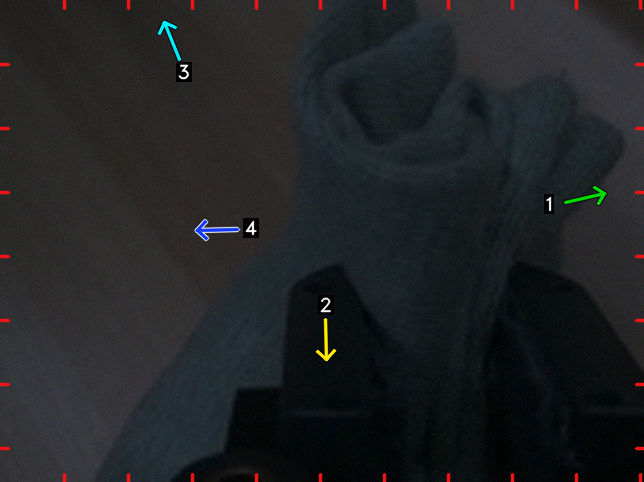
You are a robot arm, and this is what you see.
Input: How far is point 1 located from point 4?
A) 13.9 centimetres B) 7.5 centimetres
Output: B
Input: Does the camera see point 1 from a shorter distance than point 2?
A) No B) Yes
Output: A
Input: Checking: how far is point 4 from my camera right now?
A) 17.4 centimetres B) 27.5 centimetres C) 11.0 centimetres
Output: A
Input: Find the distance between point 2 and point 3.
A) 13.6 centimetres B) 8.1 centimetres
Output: A
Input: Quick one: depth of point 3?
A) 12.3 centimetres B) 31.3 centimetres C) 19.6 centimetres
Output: C
